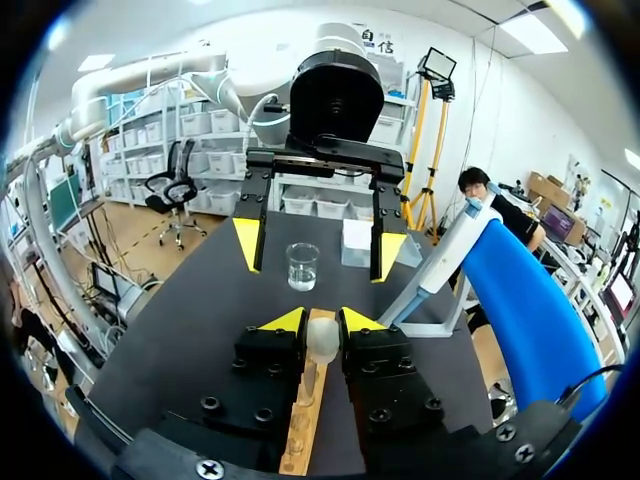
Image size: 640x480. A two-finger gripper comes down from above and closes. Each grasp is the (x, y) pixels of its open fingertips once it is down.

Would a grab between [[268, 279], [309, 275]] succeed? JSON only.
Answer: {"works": false, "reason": "finger_hits_object"}

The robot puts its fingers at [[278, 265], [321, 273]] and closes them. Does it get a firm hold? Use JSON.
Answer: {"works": true}

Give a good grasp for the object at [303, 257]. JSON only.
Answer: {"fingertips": [[281, 262], [322, 264]]}

